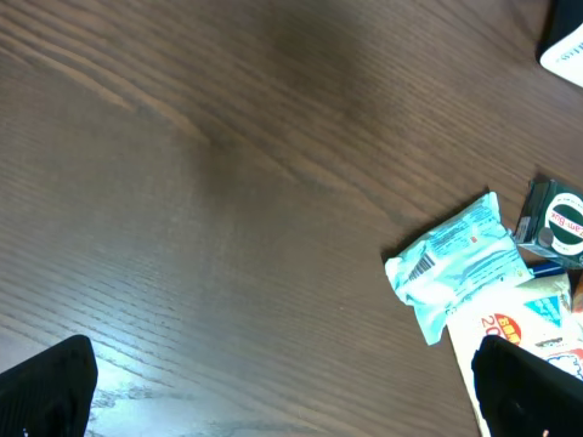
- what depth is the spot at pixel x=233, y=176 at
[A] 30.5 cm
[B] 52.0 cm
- [A] 30.5 cm
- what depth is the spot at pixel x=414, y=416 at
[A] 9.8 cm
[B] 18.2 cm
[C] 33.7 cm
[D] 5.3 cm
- [C] 33.7 cm
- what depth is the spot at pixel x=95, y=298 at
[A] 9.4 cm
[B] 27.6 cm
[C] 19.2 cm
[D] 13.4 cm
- [B] 27.6 cm
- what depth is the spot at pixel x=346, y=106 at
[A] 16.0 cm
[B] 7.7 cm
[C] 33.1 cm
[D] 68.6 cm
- [C] 33.1 cm
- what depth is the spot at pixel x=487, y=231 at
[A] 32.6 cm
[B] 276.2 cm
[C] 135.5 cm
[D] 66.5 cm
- [A] 32.6 cm
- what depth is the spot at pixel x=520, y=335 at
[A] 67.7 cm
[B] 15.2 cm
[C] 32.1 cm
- [C] 32.1 cm
